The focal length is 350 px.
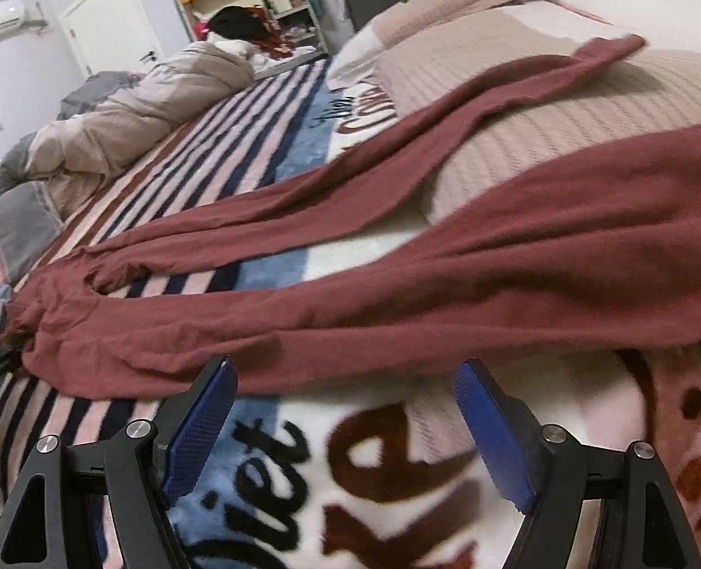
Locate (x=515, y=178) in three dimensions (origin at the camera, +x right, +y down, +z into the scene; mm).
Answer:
(80, -51, 149)

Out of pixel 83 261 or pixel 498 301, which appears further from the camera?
pixel 83 261

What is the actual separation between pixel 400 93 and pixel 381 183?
22.1 centimetres

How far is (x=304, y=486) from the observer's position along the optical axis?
0.491 feet

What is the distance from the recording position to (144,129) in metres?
0.80

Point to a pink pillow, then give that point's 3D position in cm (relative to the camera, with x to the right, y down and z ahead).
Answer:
(549,112), at (11.7, -9.8, 16.0)

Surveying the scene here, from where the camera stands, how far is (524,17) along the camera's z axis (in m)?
0.39

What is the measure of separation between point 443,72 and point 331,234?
10.15 inches

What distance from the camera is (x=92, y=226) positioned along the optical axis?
22.52 inches

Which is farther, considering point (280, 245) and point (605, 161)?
point (280, 245)

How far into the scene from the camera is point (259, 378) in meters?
0.19

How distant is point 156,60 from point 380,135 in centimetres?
334.2

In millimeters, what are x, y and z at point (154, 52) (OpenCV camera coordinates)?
(-1792, -2110, 2262)

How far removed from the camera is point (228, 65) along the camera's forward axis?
980 millimetres

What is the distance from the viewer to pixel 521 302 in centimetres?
13.0

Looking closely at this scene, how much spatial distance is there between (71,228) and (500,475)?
0.90 metres

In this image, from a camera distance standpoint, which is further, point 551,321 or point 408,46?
point 408,46

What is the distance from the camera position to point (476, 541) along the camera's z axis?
10.8 centimetres
